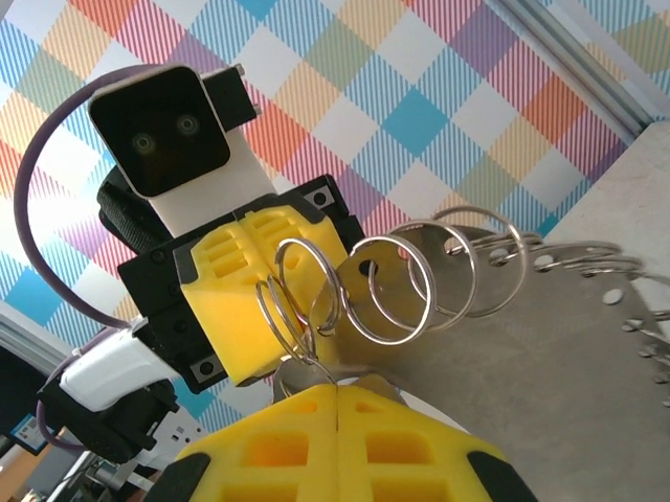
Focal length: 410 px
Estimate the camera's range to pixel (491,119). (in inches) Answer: 28.5
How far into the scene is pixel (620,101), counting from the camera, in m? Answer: 0.698
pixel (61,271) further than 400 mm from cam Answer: yes
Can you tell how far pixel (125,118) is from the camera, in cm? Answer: 14.9
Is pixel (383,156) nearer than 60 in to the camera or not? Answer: yes
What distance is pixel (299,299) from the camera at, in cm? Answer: 10.4
